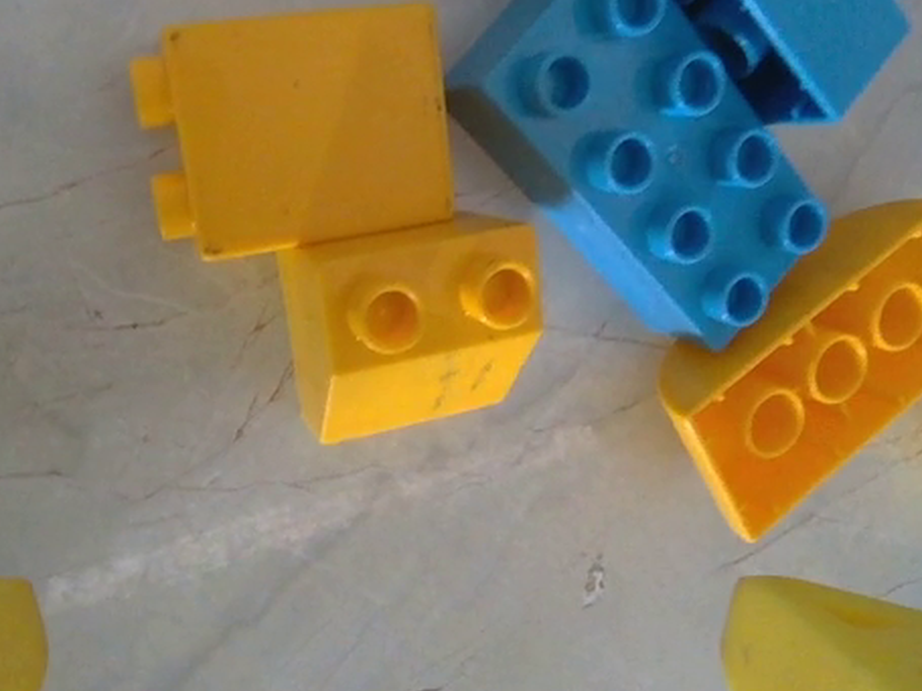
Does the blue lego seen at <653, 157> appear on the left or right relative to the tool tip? right
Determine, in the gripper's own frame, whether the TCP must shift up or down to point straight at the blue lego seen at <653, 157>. up
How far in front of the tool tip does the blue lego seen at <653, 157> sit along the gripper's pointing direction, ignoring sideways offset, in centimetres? roughly 4.8 centimetres
